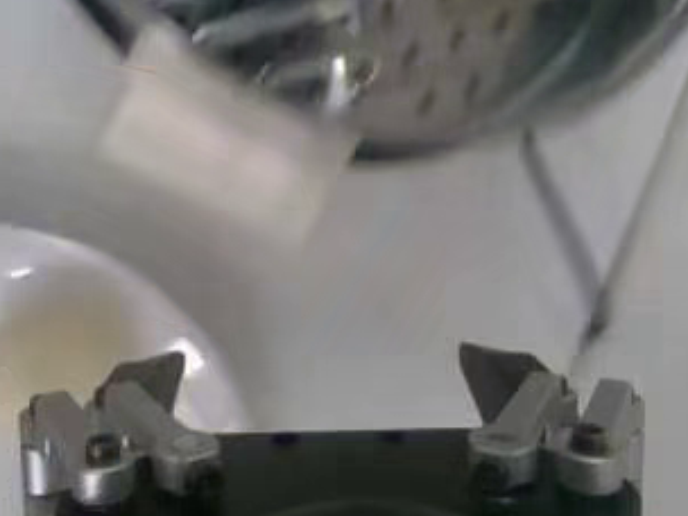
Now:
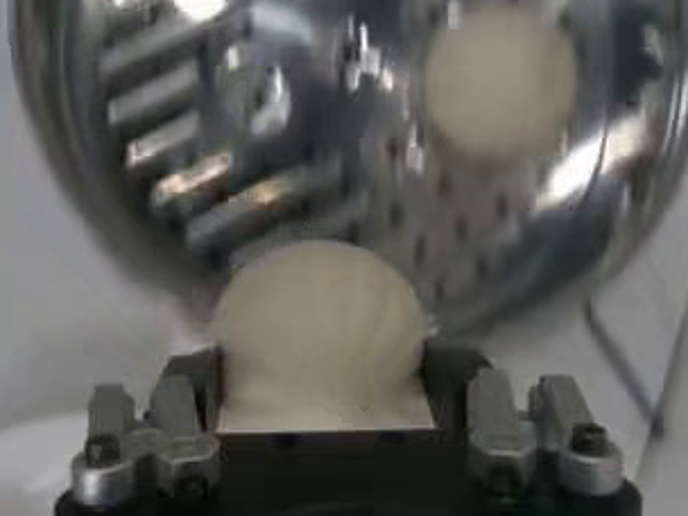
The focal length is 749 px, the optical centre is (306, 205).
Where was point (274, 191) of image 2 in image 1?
out of view
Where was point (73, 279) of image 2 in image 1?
out of view
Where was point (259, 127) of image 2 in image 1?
out of view
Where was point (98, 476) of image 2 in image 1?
on the gripper
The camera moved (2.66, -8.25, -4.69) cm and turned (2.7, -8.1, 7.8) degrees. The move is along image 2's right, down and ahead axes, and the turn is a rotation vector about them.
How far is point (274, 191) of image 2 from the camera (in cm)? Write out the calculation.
In image 1: out of view, so can't triangulate
Depth ≈ 36.7 cm
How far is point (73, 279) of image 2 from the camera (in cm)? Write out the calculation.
In image 1: out of view, so can't triangulate
Depth ≈ 49.6 cm
